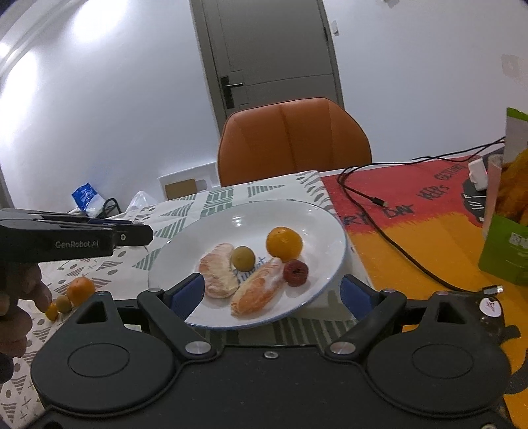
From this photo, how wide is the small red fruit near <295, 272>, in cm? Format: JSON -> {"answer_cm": 2.3}
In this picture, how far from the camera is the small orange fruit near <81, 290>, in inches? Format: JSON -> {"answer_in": 9.5}
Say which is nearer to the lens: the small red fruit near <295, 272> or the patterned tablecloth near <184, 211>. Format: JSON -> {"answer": "small red fruit"}
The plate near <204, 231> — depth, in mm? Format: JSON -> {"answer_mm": 317}
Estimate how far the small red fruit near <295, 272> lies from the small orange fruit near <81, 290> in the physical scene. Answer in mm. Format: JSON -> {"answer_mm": 277}
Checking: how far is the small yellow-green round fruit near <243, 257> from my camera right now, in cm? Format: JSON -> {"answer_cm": 25.6}
